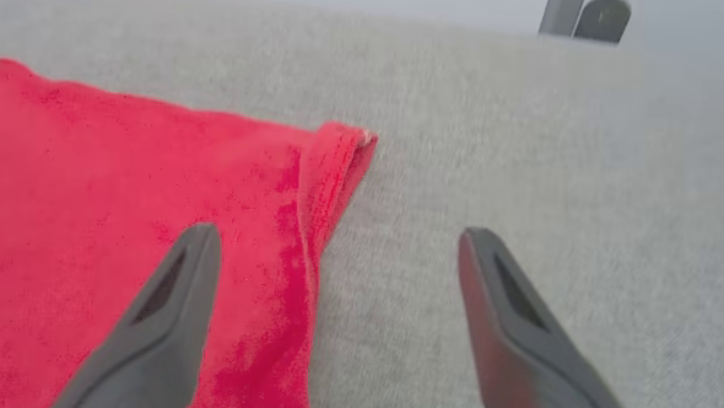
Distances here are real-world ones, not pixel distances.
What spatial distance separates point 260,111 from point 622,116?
17.1cm

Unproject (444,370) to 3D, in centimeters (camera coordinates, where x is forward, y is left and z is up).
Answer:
(20.4, -2.6, -5.4)

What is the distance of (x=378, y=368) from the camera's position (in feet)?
0.664

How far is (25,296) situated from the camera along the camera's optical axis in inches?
8.15

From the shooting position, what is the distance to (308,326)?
199 mm

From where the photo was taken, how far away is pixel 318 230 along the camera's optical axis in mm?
223

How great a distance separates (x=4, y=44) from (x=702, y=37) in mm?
570

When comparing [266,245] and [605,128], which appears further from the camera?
[605,128]

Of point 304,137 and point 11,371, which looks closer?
point 11,371

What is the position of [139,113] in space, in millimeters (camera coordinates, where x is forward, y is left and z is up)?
(263, 100, 40)

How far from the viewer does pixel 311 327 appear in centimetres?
20.0

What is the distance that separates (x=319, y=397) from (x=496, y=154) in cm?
13.0

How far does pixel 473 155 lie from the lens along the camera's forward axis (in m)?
0.264

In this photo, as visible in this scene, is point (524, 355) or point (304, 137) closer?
point (524, 355)

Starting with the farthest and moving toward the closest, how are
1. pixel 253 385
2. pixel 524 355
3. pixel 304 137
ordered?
pixel 304 137
pixel 253 385
pixel 524 355

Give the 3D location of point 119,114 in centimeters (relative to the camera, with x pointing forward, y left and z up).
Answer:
(26.2, 10.9, 3.9)

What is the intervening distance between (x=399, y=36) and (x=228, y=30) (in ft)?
0.305

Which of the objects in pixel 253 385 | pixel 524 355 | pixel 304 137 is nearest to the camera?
pixel 524 355

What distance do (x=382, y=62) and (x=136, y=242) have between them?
153 millimetres

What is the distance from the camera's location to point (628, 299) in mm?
225

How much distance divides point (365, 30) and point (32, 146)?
17.7cm

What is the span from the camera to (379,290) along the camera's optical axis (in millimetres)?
219

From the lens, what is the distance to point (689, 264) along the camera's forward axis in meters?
0.238
